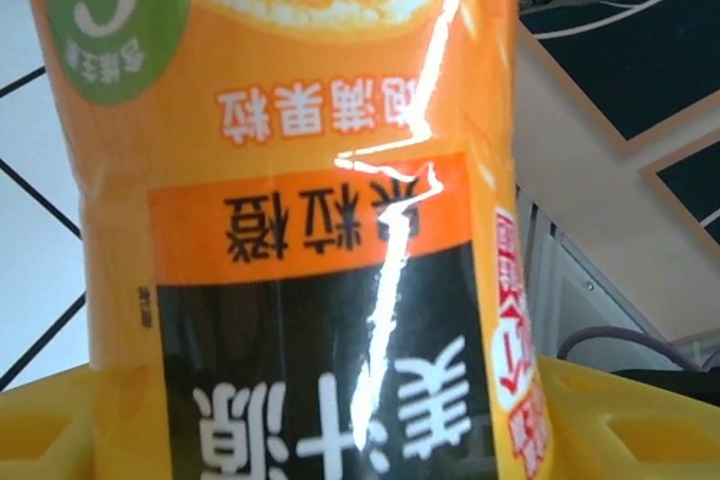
> Which way and how far, on each of its three axes, should the hand travel to reach the orange juice bottle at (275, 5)?
Options: left by 0.01 m, down by 0.06 m, back by 0.01 m | left by 0.01 m, up by 0.06 m, back by 0.01 m
left by 0.01 m, up by 0.06 m, back by 0.01 m
